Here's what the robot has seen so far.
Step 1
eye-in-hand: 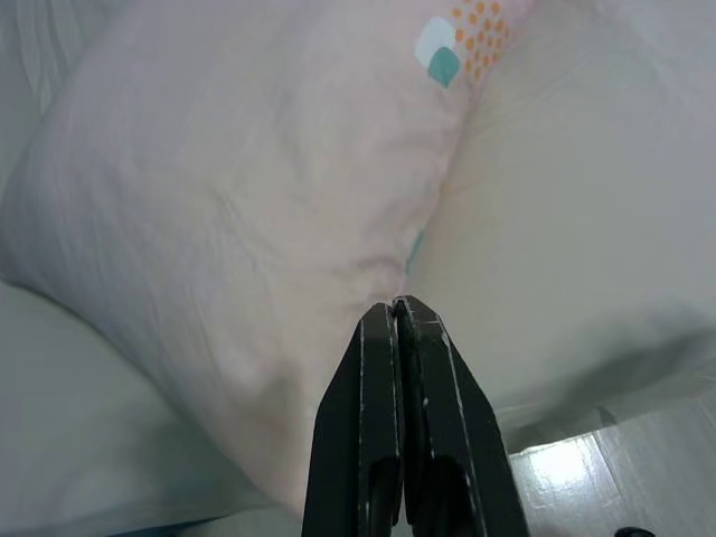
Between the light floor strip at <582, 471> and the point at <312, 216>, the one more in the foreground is the point at <312, 216>.
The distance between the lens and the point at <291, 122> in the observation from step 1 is 258 mm.
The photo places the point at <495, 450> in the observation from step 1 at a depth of 68 mm.
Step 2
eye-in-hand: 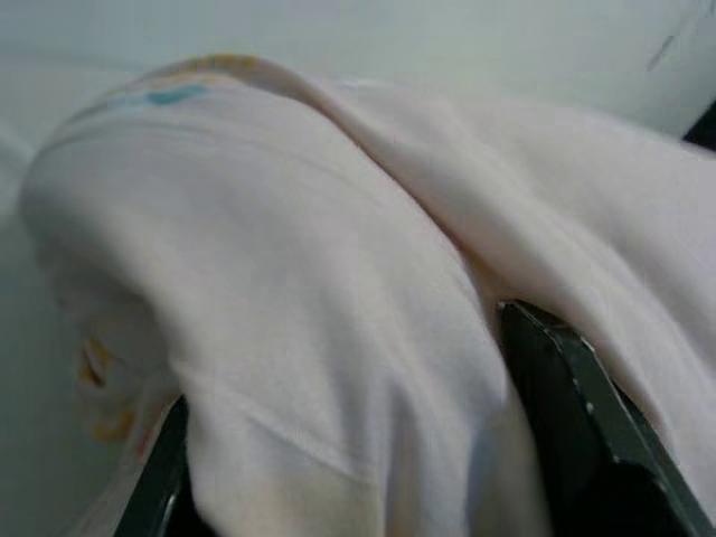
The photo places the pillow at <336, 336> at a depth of 76 mm.
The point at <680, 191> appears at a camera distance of 123 mm.
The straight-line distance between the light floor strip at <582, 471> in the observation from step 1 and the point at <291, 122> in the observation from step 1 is 725 mm.
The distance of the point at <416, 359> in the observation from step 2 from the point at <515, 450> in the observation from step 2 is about 24 mm.
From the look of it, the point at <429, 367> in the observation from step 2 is 79 mm from the camera.
